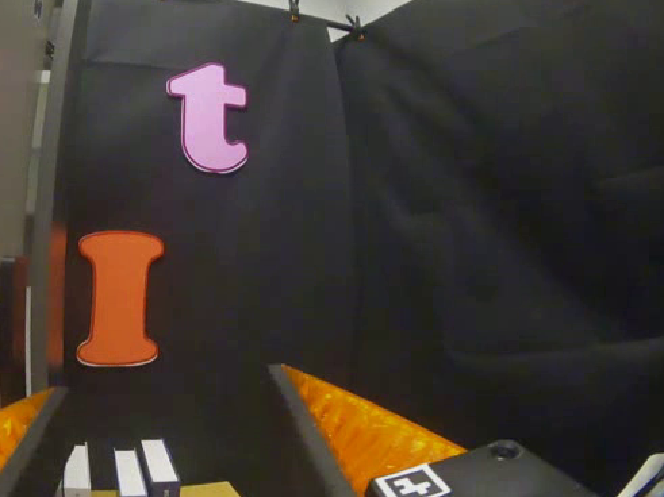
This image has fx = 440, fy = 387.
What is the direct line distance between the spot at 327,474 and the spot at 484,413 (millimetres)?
approximately 891 mm
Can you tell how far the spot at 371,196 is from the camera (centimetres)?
approximately 106.3 cm
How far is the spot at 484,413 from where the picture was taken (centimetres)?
approximately 83.7 cm
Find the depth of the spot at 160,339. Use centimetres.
approximately 83.1 cm
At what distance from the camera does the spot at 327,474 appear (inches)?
approximately 3.6 in
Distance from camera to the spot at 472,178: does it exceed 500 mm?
yes
